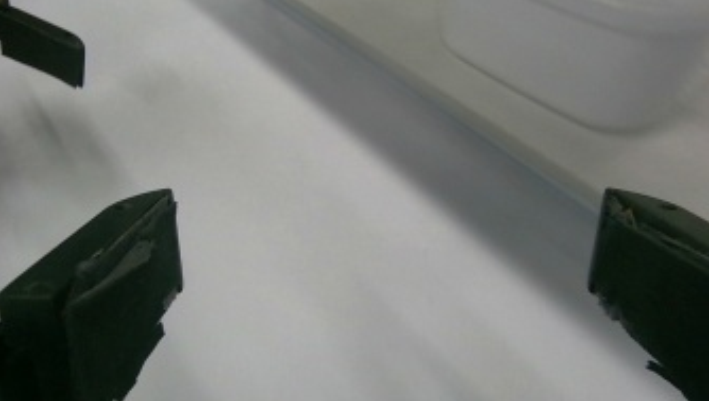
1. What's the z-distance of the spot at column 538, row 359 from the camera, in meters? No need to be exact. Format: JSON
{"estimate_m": 0.17}
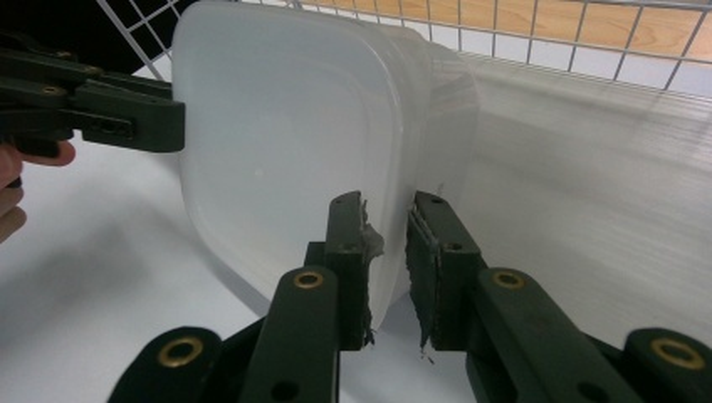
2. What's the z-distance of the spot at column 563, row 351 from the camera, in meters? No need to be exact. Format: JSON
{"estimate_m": 0.05}
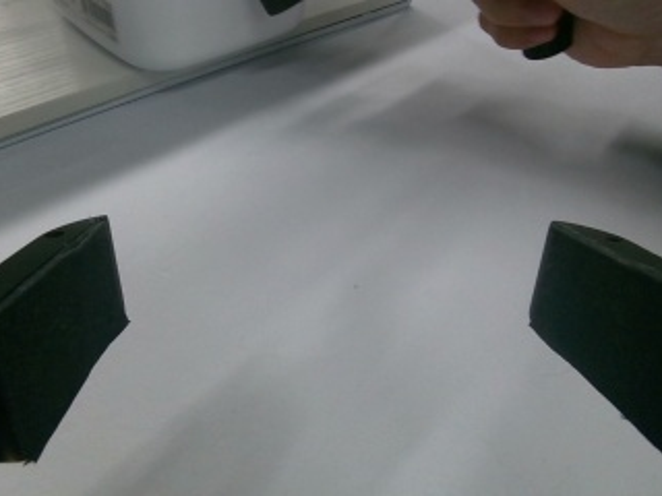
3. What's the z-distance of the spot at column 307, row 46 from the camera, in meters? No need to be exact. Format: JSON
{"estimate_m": 0.29}
